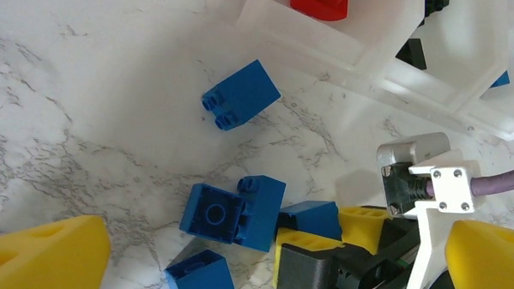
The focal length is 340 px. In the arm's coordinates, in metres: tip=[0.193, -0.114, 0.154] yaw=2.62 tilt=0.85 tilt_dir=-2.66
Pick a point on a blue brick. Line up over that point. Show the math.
Blue brick: at (220, 215)
Spot straight below the gripper: (161, 206)
Offset right in the image ≈ 0.033 m
Offset up in the image ≈ -0.005 m
Image right, in the arm's axes = (cos(yaw), sin(yaw)) = (cos(2.62), sin(2.62)) = (-0.867, 0.498)
Image up, in the arm's axes = (-sin(yaw), cos(yaw)) = (-0.498, -0.867)
Move = offset right × image right + offset up × image up = 0.033 × (-0.867, 0.498) + (-0.005) × (-0.498, -0.867) = (-0.026, 0.021) m
New position = tip + move = (0.193, -0.114) + (-0.026, 0.021) = (0.167, -0.093) m
Length of the move = √((-0.026)² + 0.021²) = 0.033 m
Lined up already (within 0.02 m)? 0.033 ≥ 0.02, so no
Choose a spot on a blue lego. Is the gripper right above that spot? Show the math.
Blue lego: at (249, 91)
Spot straight below the gripper: (161, 206)
Offset right in the image ≈ 0.047 m
Offset up in the image ≈ 0.078 m
Image right, in the arm's axes = (cos(yaw), sin(yaw)) = (cos(2.62), sin(2.62)) = (-0.867, 0.498)
Image up, in the arm's axes = (-sin(yaw), cos(yaw)) = (-0.498, -0.867)
Move = offset right × image right + offset up × image up = 0.047 × (-0.867, 0.498) + 0.078 × (-0.498, -0.867) = (-0.080, -0.044) m
New position = tip + move = (0.193, -0.114) + (-0.080, -0.044) = (0.113, -0.158) m
Length of the move = √((-0.080)² + (-0.044)²) = 0.091 m
Lined up (within 0.02 m)? 0.091 ≥ 0.02, so no
